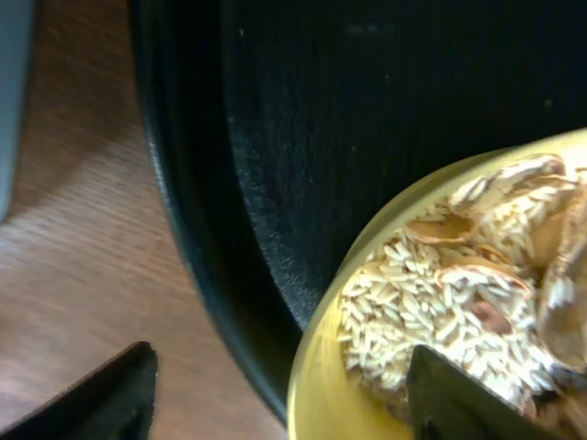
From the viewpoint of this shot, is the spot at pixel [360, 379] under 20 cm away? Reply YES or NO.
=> YES.
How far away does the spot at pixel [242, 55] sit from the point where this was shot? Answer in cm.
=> 10.5 cm, roughly.
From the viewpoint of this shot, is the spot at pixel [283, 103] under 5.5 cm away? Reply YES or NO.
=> NO.
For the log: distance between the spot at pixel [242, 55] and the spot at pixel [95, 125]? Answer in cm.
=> ~4.9 cm
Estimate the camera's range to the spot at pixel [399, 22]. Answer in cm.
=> Estimated at 10.1 cm.
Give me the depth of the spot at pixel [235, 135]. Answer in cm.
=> Roughly 11.1 cm.
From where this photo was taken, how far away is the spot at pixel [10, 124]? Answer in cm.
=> Looks like 11.0 cm.
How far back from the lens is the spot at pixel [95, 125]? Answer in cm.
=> 11.6 cm or so.
